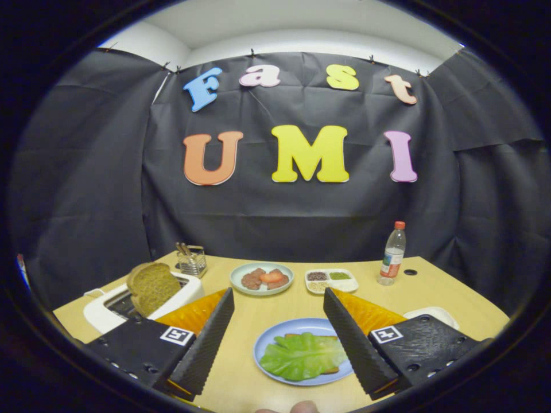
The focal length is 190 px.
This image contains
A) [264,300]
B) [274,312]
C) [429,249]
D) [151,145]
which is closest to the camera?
[274,312]

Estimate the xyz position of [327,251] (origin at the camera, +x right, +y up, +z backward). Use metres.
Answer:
(0.241, -0.241, -0.814)

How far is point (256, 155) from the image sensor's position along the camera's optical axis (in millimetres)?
830

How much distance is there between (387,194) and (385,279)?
0.487 m

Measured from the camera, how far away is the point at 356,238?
79.7cm

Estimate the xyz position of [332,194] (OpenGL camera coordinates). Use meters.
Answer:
(0.253, 0.061, -0.802)

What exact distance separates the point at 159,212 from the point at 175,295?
843 mm

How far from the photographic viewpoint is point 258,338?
246mm

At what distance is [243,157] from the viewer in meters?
0.835

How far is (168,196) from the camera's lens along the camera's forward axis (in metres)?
0.842

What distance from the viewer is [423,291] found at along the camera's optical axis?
1.184 feet

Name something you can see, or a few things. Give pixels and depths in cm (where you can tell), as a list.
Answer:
- glass holder [191, 261]
- leafy greens [302, 355]
- white toaster [109, 310]
- red cap [400, 226]: 43.9 cm
- wooden table [428, 287]: 37.1 cm
- light blue plate [264, 342]: 24.4 cm

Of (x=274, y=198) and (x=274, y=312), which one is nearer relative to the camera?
(x=274, y=312)

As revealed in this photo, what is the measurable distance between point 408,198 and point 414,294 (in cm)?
58.7

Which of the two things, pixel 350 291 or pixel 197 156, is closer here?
pixel 350 291

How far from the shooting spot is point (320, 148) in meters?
0.799

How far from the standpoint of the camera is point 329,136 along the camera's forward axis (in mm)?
788

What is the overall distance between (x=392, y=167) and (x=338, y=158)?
0.921ft
